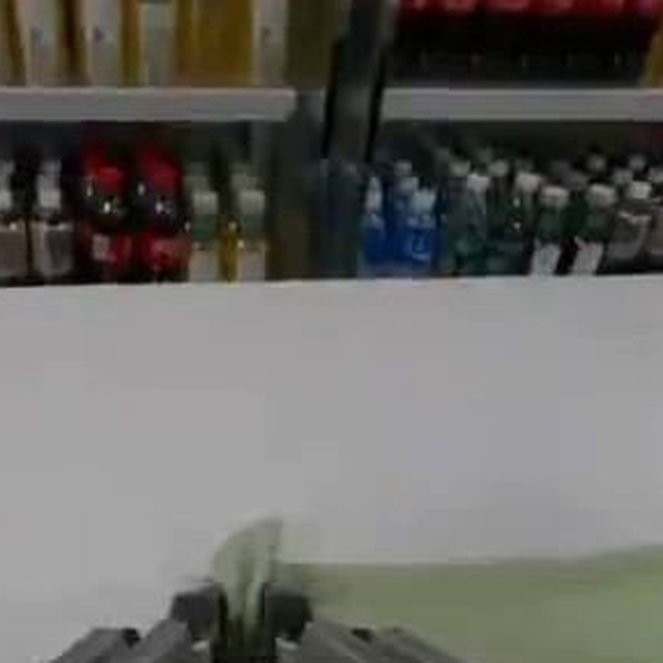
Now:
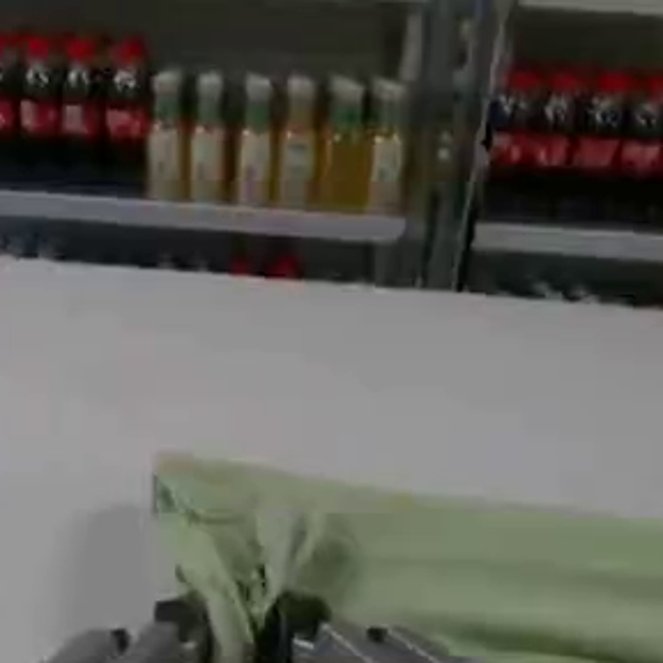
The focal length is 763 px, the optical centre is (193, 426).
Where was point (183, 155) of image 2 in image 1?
[6, 19]
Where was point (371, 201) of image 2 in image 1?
[254, 69]
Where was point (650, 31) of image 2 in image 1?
out of view
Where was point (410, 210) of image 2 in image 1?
[304, 75]
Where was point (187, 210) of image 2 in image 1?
[22, 96]
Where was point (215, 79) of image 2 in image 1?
out of view
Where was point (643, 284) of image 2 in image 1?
[546, 139]
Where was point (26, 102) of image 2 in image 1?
out of view
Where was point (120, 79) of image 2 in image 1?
out of view
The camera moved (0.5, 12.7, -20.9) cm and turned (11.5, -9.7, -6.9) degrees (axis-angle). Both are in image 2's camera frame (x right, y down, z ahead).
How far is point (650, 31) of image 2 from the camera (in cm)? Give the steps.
Match in image 1: out of view, so can't triangulate
Estimated depth ~ 138.4 cm
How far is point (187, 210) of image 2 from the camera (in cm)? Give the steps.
Match in image 1: (22, 96)
Lens distortion: small
Without the rotation = (22, 96) rotated by (-11.5, 9.7, 6.9) degrees = (189, 261)
Shift in y = 261 - 210 = 51 px
Pixels from centre = 261 - 426 = -165 px
Depth = (focal length * move down - pixels from centre * move ahead) / shift = (763 * 12.7 - (-165) * (-20.9)) / 51 = (9690.1 - 3448.5) / 51 = 6241.6 / 51 = 122.4 cm
